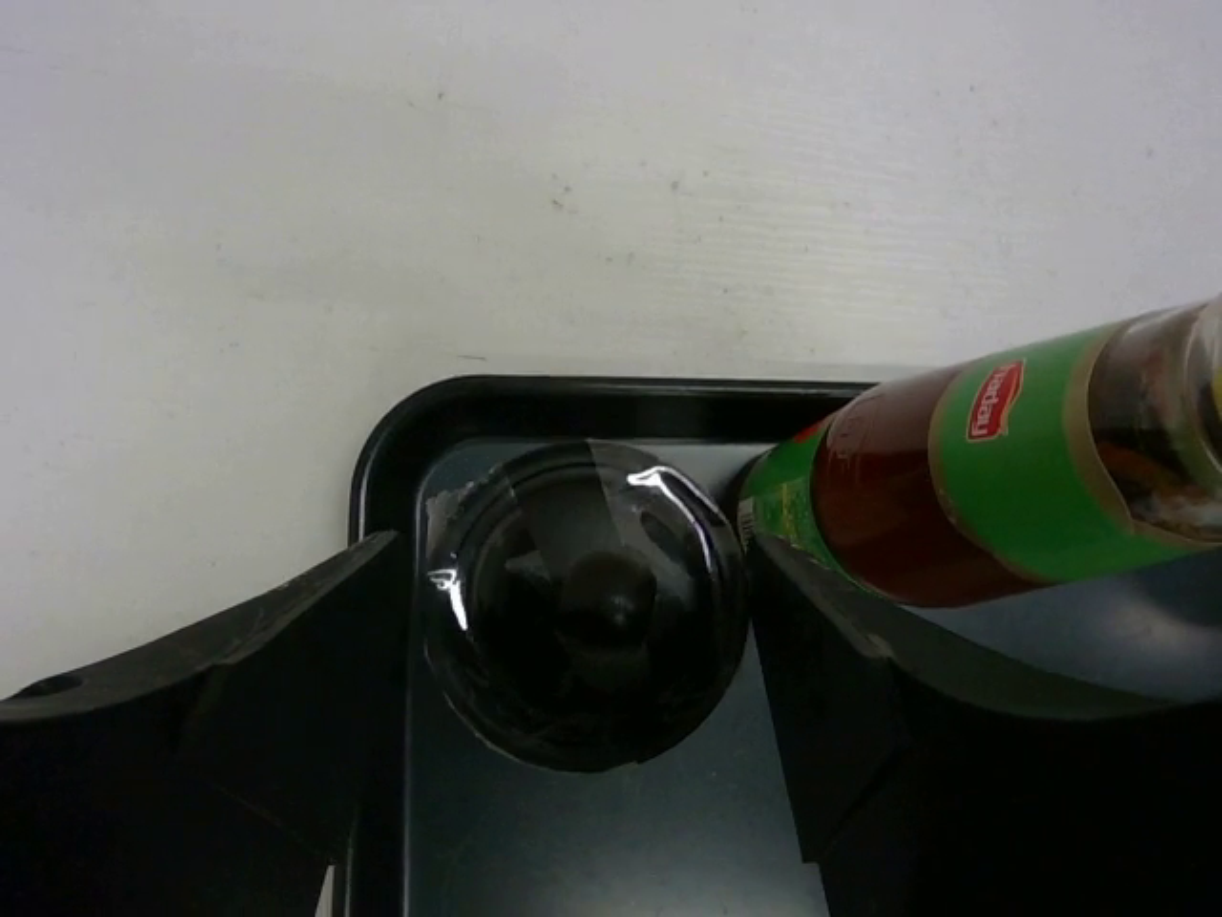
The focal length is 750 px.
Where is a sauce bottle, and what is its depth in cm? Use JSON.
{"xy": [1058, 459], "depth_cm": 10.6}
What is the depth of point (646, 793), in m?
0.238
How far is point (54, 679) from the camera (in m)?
0.077
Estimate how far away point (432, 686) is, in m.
0.238
